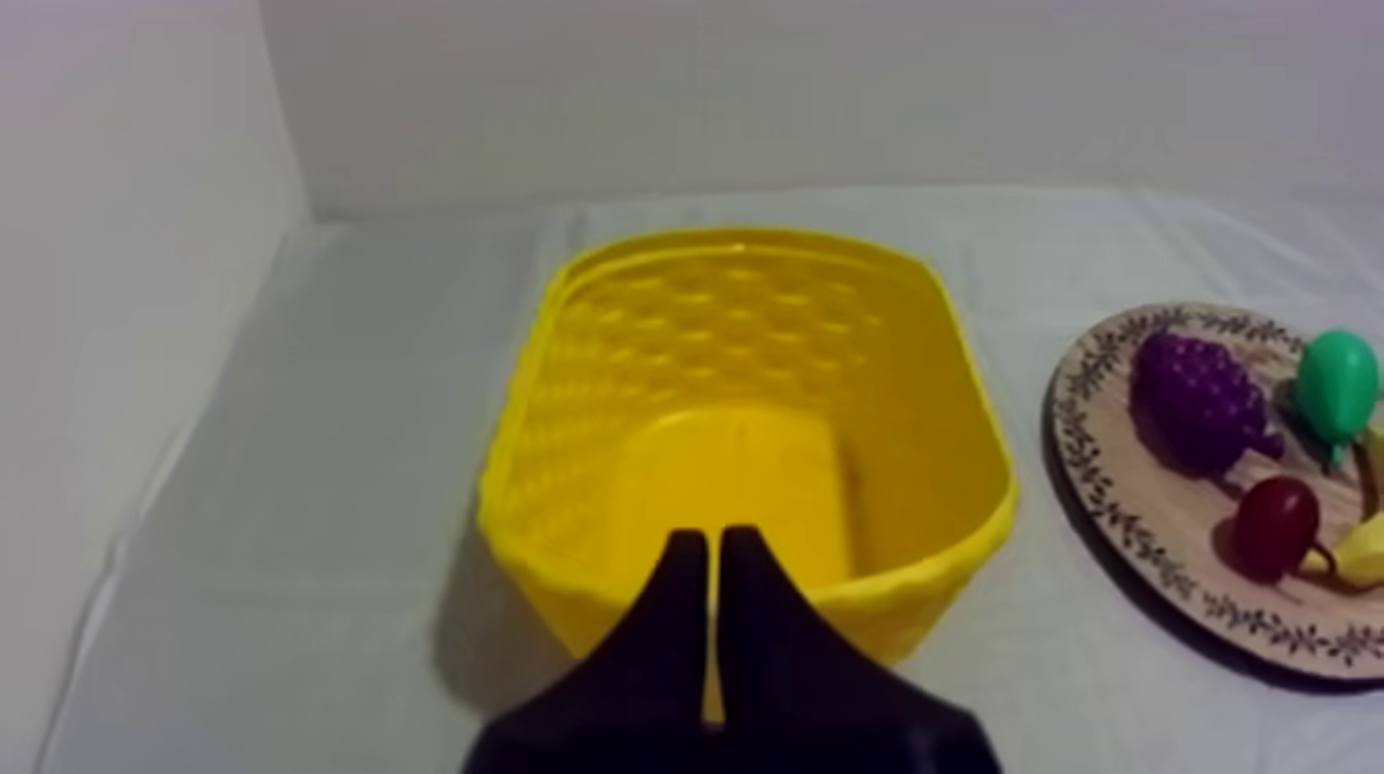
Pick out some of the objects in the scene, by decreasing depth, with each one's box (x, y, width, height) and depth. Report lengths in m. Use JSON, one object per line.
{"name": "yellow plastic basket", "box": [480, 231, 537, 434], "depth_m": 0.453}
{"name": "purple toy grapes", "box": [1133, 331, 152, 145], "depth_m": 0.392}
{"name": "green toy fruit", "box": [1293, 329, 87, 138], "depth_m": 0.390}
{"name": "brown patterned plate", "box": [1050, 303, 334, 378], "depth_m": 0.375}
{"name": "red toy fruit", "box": [1232, 476, 88, 107], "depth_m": 0.328}
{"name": "yellow toy banana", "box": [1300, 426, 84, 161], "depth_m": 0.315}

